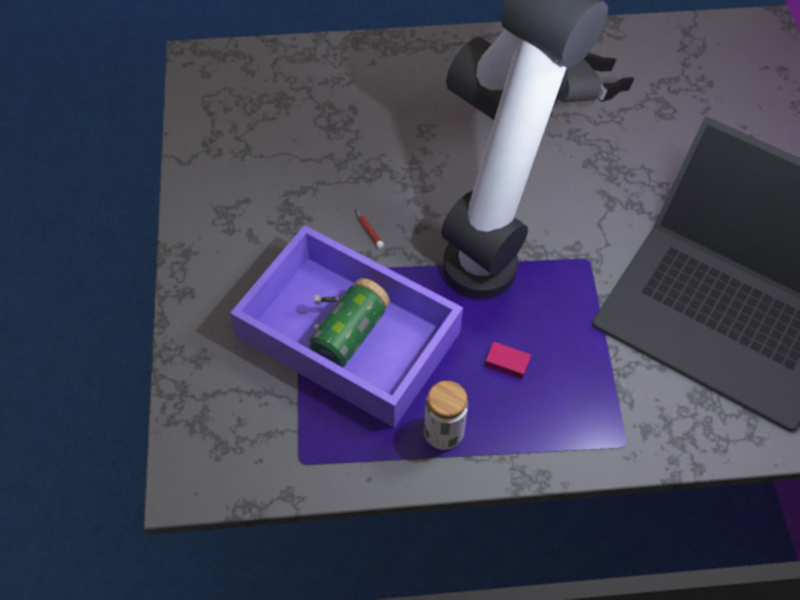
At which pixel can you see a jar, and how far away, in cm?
[445,415], 140.5 cm

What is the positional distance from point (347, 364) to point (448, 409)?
23.3 cm

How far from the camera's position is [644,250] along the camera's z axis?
169.0 centimetres

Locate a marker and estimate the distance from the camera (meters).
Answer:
(370, 230), 1.711 meters

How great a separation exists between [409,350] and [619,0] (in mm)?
1998

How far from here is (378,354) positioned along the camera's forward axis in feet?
5.206

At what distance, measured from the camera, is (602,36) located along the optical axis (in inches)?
78.33

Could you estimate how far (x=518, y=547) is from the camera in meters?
2.199

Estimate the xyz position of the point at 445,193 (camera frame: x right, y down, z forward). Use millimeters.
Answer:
(81, -189, 1771)

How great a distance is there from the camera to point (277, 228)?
5.662 ft

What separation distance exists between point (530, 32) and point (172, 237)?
74.3cm

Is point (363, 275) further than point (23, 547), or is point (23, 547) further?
point (23, 547)

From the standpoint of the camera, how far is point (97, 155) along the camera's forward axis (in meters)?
2.798

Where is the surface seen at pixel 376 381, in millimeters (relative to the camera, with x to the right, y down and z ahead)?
(-37, 128, 1561)

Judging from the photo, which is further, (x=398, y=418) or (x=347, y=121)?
(x=347, y=121)

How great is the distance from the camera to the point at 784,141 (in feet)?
6.048

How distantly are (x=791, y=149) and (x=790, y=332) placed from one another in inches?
16.20

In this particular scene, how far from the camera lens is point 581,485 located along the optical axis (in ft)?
4.841
